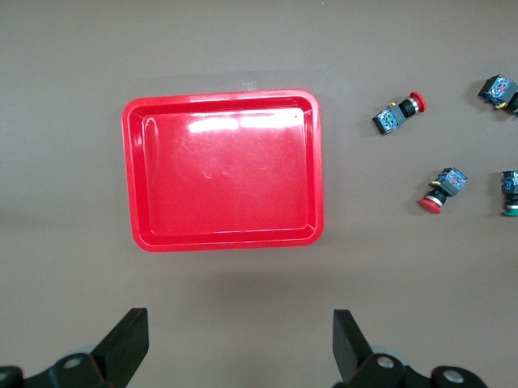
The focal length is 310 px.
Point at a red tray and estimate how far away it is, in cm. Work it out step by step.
Location: (222, 97)
Opposite edges: (126, 176), (321, 166)
Size in the image = √((321 − 126)² + (176 − 166)²) = 195 px
Actual size ≈ 33.3 cm
Distance = focal length × actual size / size in the image = 310 × 33.3 / 195 = 52.9 cm
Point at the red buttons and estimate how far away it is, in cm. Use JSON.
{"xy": [399, 113], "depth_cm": 51.1}
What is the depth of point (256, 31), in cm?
52.9
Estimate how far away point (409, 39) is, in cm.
52.5
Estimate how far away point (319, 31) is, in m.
0.527
